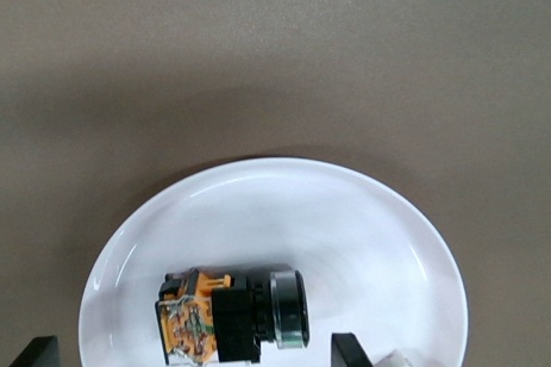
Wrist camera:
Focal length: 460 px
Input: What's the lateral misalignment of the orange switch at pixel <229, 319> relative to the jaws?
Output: 0.013 meters right
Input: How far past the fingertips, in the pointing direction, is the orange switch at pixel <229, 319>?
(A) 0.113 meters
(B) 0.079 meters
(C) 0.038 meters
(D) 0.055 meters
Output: C
